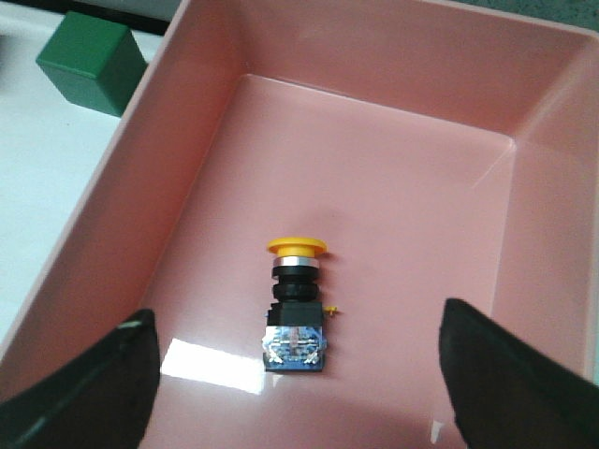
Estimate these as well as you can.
Going straight from pixel (232, 429) to the pink bin at pixel (394, 178) covers 0.198 m.
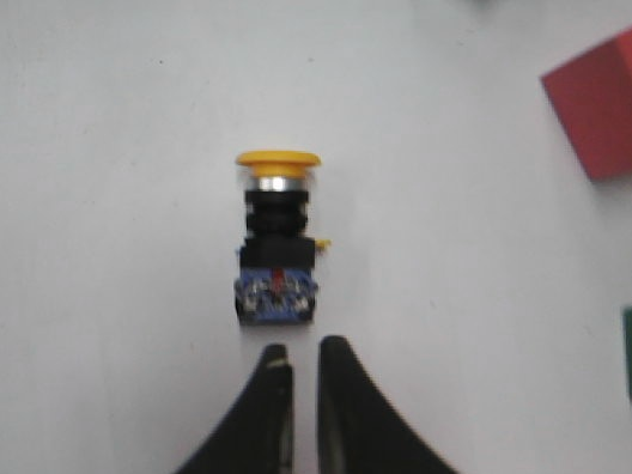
Going straight from pixel (70, 254) to the button at pixel (277, 239) covers 0.096 m.
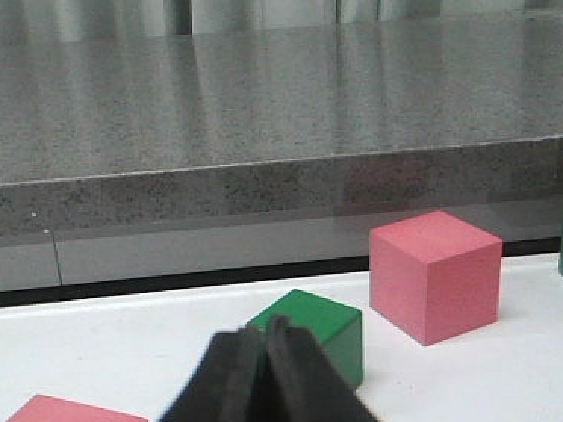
Going straight from pixel (418, 147) to pixel (67, 271) covers 0.278 m.
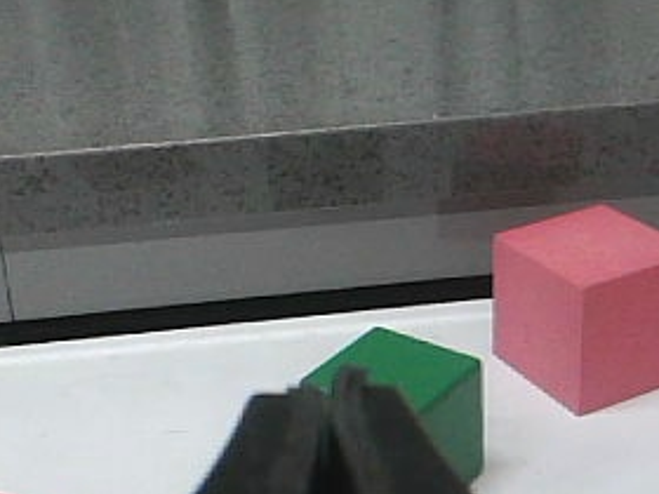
Going straight from pixel (561, 156) to pixel (615, 476) covers 0.164 m.
